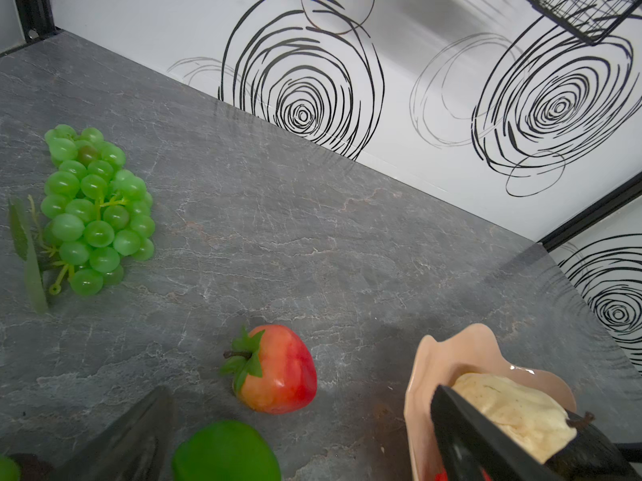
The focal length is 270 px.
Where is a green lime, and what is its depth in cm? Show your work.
Pixel: (227, 451)
Edges: (176, 450), (271, 450)
Apparent span = 271 - 176 = 95 px
Physical span ≈ 5.7 cm
Depth = focal length · physical span / apparent span = 270 · 5.7 / 95 = 16.2 cm
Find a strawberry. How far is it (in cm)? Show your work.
Pixel: (275, 371)
Edges: (248, 333), (295, 410)
Apparent span = √((295 - 248)² + (410 - 333)²) = 90 px
Physical span ≈ 6.3 cm
Depth = focal length · physical span / apparent span = 270 · 6.3 / 90 = 18.9 cm
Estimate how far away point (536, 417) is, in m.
0.20
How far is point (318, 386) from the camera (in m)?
0.24
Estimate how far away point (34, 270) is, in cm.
16.9
